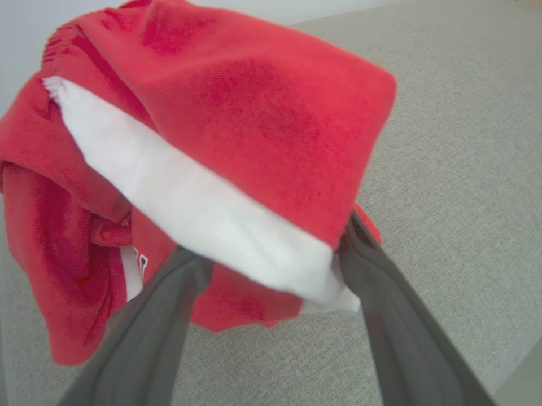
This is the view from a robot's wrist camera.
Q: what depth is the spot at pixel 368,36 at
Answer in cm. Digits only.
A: 41.2
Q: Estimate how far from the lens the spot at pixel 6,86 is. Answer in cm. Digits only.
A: 51.5
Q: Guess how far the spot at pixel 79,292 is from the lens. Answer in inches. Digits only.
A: 5.8
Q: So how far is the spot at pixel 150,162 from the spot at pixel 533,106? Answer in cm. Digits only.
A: 43.9
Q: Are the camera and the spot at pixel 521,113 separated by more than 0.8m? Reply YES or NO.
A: NO
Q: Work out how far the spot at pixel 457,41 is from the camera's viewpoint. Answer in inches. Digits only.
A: 16.4
